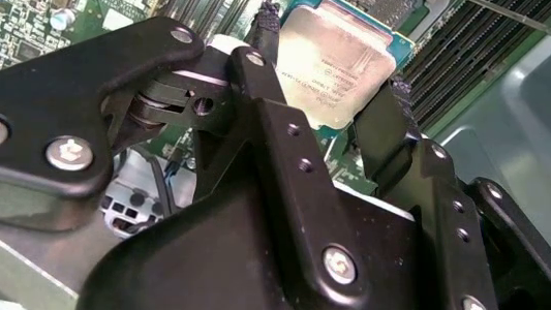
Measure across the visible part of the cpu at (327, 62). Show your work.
Physical span: about 4.1 cm
Edge pixels: (279, 32), (376, 92)
Span in pixels = sqrt((376 - 279)^2 + (92 - 32)^2) = 114 px
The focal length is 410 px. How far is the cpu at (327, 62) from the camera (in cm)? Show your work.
Distance from the camera = focal length * physical span / span in pixels = 410 * 4.1 / 114 = 14.7 cm
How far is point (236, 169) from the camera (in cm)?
9.0
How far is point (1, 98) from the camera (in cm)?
6.2
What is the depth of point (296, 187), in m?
0.071
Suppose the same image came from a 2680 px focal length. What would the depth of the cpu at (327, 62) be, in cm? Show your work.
Distance from the camera = focal length * physical span / span in pixels = 2680 * 4.1 / 114 = 96.4 cm
